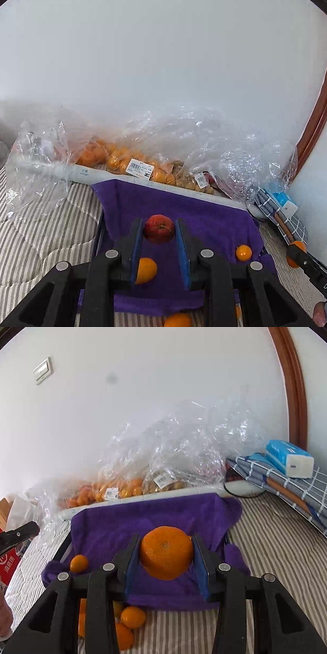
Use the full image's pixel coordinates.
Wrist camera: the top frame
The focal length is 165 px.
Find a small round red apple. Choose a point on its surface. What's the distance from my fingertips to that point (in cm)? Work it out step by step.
Where the fingertips would meet: pixel (158, 223), depth ~ 13.1 cm
Small round red apple: pixel (159, 229), depth ~ 10.9 cm
Forward = object depth - fingertip depth = 10.9 - 13.1 = -2.2 cm
Right of the fingertips ~ 0.1 cm
Down from the fingertips ~ -0.1 cm
Distance = sqrt(forward**2 + right**2 + down**2) = sqrt((-2.2)**2 + 0.1**2 + (-0.1)**2) = 2.2 cm
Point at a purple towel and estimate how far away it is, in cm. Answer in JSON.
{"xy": [204, 222], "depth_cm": 32.5}
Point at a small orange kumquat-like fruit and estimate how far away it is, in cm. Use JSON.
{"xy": [243, 253], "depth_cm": 26.2}
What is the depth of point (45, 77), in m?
0.283
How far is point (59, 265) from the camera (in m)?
0.062
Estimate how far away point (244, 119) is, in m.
0.435
